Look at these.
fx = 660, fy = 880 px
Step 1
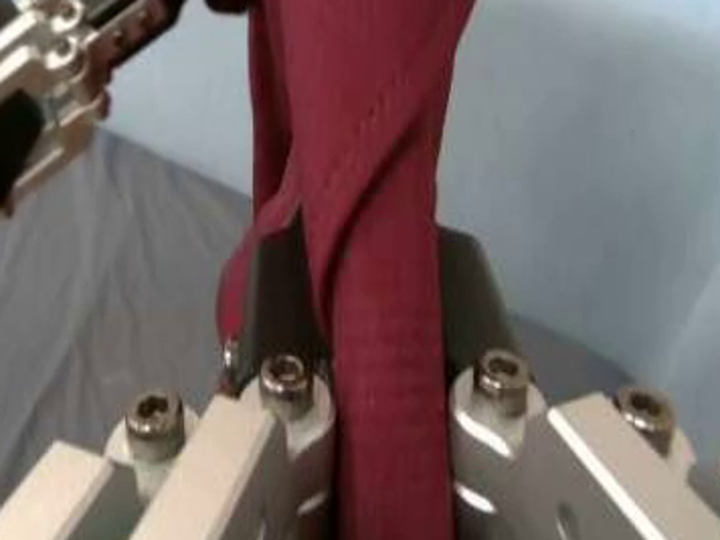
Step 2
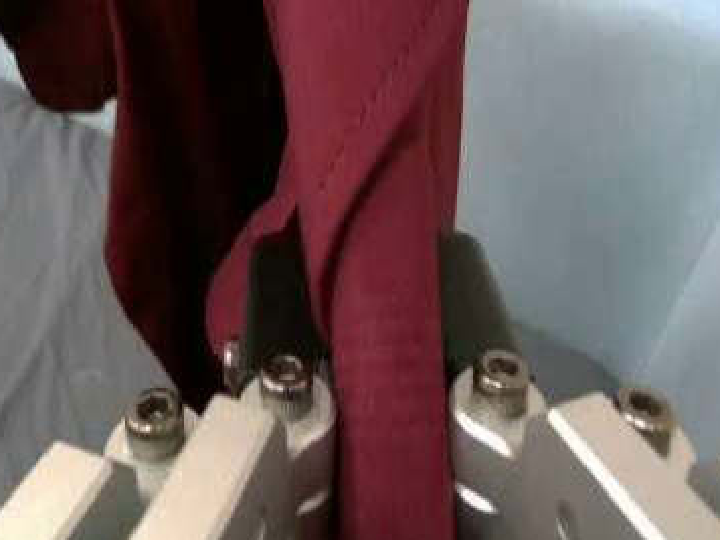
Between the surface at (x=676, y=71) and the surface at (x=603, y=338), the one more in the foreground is the surface at (x=676, y=71).
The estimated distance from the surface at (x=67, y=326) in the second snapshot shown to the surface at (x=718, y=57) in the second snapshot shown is 27in.
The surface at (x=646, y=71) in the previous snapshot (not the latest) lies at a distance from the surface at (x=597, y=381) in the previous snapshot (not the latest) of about 12in.
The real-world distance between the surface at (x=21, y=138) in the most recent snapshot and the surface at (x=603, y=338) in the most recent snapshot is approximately 31in.
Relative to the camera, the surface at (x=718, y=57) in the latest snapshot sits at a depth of 25in.
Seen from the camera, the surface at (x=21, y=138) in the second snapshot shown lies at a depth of 33in.
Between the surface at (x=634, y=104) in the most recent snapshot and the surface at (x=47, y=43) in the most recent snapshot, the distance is 24in.
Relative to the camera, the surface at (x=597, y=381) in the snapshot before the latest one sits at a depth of 34in.
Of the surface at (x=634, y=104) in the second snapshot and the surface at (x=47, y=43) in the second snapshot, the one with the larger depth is the surface at (x=634, y=104) in the second snapshot.
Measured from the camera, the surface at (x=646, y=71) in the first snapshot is 27in away.
